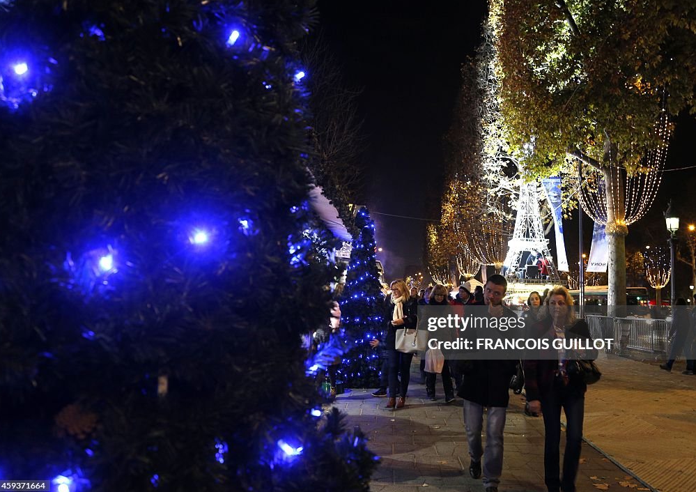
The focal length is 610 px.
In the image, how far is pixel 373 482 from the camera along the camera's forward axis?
18.2 ft

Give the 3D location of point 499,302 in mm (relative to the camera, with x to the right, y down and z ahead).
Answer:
(1450, 538, 5804)

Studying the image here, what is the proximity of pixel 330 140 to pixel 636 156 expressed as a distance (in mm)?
8936

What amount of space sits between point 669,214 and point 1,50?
19471 millimetres

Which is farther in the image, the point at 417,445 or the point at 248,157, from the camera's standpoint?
the point at 417,445

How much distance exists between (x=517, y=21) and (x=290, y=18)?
15.1 m

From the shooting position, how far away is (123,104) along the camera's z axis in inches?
94.7

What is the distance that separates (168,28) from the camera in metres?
2.51

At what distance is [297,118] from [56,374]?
1.50 m

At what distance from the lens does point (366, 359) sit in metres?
11.8

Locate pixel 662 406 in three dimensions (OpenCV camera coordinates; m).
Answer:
(5.13, 2.62, 9.88)

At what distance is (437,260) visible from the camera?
55813 millimetres

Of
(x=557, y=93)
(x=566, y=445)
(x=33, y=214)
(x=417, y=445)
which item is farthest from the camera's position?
(x=557, y=93)

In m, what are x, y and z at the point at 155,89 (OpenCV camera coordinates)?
(-0.79, -0.64, 2.47)

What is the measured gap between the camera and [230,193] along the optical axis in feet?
8.24

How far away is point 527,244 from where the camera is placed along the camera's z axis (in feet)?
117

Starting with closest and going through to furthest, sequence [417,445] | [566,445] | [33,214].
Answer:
[33,214], [566,445], [417,445]

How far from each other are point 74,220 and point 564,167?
22.1 metres

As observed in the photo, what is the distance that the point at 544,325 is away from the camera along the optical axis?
5307 millimetres

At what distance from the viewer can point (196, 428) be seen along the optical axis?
7.78 ft

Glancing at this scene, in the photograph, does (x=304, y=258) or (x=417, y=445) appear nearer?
(x=304, y=258)

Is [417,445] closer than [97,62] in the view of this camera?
No

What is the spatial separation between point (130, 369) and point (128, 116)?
39.4 inches
